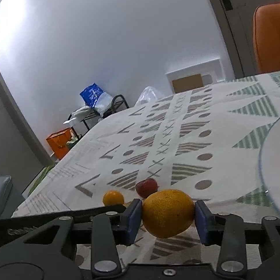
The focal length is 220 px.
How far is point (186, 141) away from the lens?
0.977ft

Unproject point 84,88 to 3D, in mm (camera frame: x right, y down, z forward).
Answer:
(-570, -518, 2100)

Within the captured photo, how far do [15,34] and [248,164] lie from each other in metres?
2.754

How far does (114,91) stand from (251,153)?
6.174 ft

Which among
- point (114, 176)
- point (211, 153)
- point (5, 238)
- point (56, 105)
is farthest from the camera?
point (56, 105)

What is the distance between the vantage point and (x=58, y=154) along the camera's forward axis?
2617mm

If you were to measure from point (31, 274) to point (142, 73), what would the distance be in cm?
185.1

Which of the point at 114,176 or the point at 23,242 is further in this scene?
the point at 114,176

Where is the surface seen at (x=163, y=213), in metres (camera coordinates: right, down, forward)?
(0.013, 0.042, 0.117)

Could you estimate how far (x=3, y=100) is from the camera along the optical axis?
2.344 meters

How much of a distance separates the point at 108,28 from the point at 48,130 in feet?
5.152

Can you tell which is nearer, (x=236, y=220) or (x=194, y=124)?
(x=236, y=220)

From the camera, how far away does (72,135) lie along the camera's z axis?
7.492ft

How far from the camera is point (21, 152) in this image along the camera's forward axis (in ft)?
8.202

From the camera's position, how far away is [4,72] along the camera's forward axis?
229.7 centimetres

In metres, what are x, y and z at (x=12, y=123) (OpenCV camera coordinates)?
(-1.670, -0.233, 2.444)

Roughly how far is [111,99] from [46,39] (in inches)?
38.83

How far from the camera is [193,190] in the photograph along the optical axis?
0.215 meters

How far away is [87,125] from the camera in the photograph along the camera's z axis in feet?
7.196

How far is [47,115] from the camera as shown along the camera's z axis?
8.243 feet

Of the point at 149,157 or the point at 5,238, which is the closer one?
the point at 5,238

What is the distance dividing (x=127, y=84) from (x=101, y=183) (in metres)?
1.700

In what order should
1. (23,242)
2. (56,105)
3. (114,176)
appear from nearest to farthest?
(23,242)
(114,176)
(56,105)
